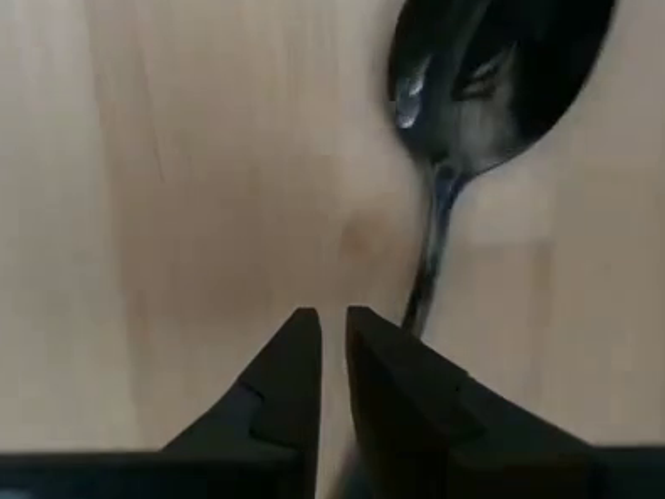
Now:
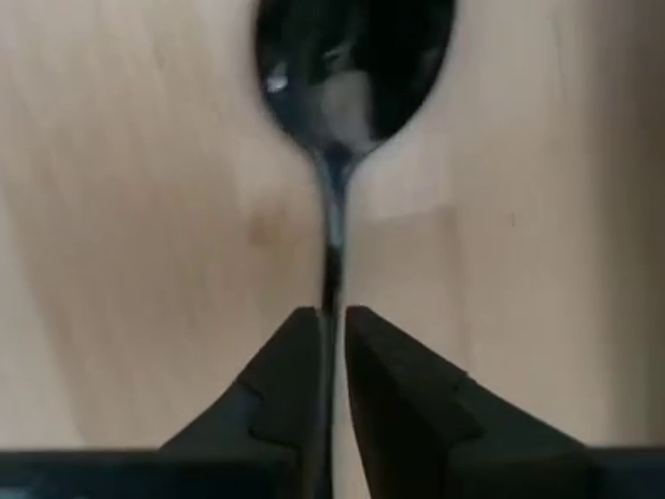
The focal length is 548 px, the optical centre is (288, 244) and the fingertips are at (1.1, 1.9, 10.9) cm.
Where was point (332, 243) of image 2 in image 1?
[427, 259]
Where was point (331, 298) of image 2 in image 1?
[415, 311]
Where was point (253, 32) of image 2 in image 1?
[389, 33]
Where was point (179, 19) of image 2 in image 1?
[317, 12]
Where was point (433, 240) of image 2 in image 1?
[526, 266]
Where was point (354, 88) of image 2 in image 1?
[482, 105]
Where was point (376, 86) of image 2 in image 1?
[505, 107]
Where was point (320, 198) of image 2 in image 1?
[423, 211]
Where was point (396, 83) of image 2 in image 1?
[530, 102]
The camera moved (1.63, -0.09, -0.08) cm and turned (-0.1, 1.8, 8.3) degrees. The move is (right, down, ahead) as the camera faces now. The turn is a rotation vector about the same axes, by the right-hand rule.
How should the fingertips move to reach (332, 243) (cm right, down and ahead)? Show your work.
Match in image 1: (427, 259)
Lens distortion: small
Without the rotation = (427, 259) rotated by (0.1, -1.8, -8.3) degrees = (410, 239)
Parallax in x = 410 - 332 = 78 px
Pixels from centre = 410 - 288 = 122 px
Depth = (focal length * move right - pixels from centre * move ahead) / parallax = (548 * 1.63 - 122 * (-0.08)) / 78 = (893.24 - (-9.76)) / 78 = 903 / 78 = 11.6 cm
Right of the camera = (x - centre x) * depth / focal length = (332 - 288) * 11.6 / 548 = 0.9 cm
Down from the camera = (y - centre y) * depth / focal length = (243 - 244) * 11.6 / 548 = 0.0 cm
Offset = (right, down, depth) - fingertips = (0.9, 0.0, 11.6) - (1.1, 1.9, 10.9) = (-0.2, -1.9, 0.7) cm
Would closing now pinch that exact spot? maybe
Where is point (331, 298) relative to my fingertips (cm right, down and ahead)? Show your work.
Match in image 1: (415, 311)
Lens distortion: small
Without the rotation = (415, 311) rotated by (0.1, -1.8, -8.3) degrees = (405, 292)
Parallax in x = 405 - 331 = 74 px
Pixels from centre = 405 - 288 = 117 px
Depth = (focal length * move right - pixels from centre * move ahead) / parallax = (548 * 1.63 - 117 * (-0.08)) / 74 = (893.24 - (-9.36)) / 74 = 902.6 / 74 = 12.2 cm
Right of the camera = (x - centre x) * depth / focal length = (331 - 288) * 12.2 / 548 = 1.0 cm
Down from the camera = (y - centre y) * depth / focal length = (298 - 244) * 12.2 / 548 = 1.2 cm
Offset = (right, down, depth) - fingertips = (1.0, 1.2, 12.2) - (1.1, 1.9, 10.9) = (-0.1, -0.7, 1.3) cm
Would closing now pinch that exact spot? maybe
